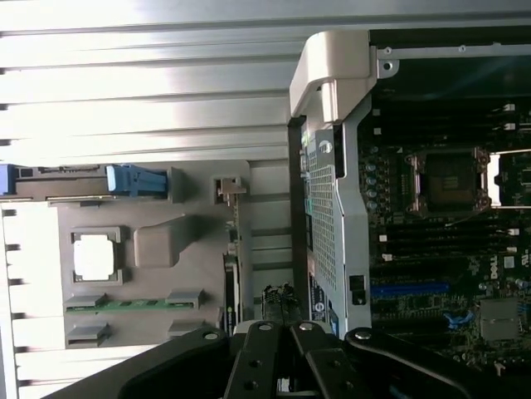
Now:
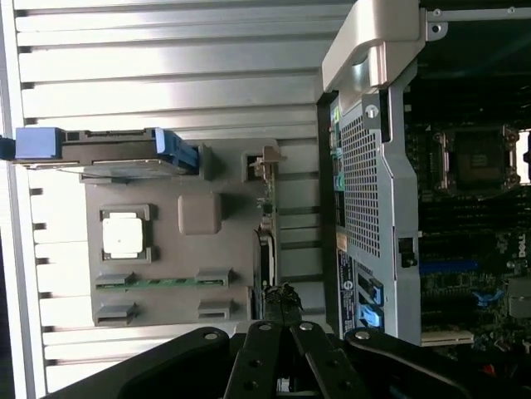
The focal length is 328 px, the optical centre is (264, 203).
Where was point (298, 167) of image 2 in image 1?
[270, 188]
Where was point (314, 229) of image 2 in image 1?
[286, 249]
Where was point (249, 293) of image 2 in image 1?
[220, 314]
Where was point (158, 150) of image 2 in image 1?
[110, 188]
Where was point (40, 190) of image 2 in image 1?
[13, 211]
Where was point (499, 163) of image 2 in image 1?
[470, 185]
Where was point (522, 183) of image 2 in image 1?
[493, 205]
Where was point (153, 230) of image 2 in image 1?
[124, 252]
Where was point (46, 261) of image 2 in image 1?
[20, 281]
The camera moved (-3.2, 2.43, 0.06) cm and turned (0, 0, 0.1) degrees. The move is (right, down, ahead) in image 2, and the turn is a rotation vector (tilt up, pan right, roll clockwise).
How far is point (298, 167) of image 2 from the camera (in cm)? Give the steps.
In image 1: (270, 188)
Lens distortion: small
With the camera's turn undone = (270, 188) rotated by (0, 0, -0.1) degrees = (270, 188)
Shift in x = 270 − 298 = -28 px
Pixels from centre = 270 − 264 = 6 px
Depth = (focal length × move right − pixels from centre × move ahead) / shift = (328 × (-3.2) − 6 × 0.06) / (-28) = (-1049.6 − 0.36) / (-28) = -1049.96 / (-28) = 37.5 cm
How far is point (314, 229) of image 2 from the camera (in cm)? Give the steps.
In image 1: (286, 249)
Lens distortion: small
With the camera's turn undone = (286, 249) rotated by (0, 0, -0.1) degrees = (286, 249)
Shift in x = 286 − 314 = -28 px
Pixels from centre = 286 − 264 = 22 px
Depth = (focal length × move right − pixels from centre × move ahead) / shift = (328 × (-3.2) − 22 × 0.06) / (-28) = (-1049.6 − 1.32) / (-28) = -1050.92 / (-28) = 37.5 cm
